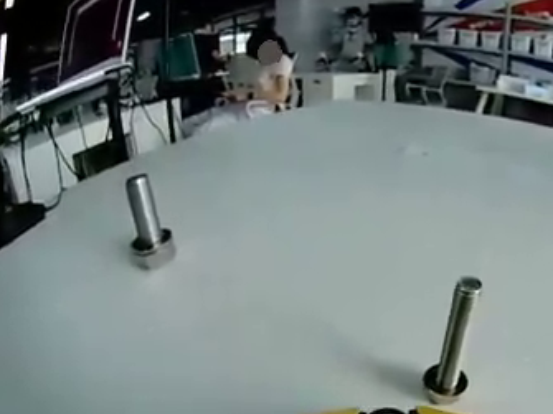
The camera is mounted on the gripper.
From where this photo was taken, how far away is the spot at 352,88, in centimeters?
320.3 centimeters or so.
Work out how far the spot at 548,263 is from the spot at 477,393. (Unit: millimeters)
approx 143 millimeters
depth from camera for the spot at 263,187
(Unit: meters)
The depth is 0.392 meters.
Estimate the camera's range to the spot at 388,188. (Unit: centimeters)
It's about 35.2 centimeters away.
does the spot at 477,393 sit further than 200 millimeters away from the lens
no
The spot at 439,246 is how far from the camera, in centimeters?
It's about 23.4 centimeters away.
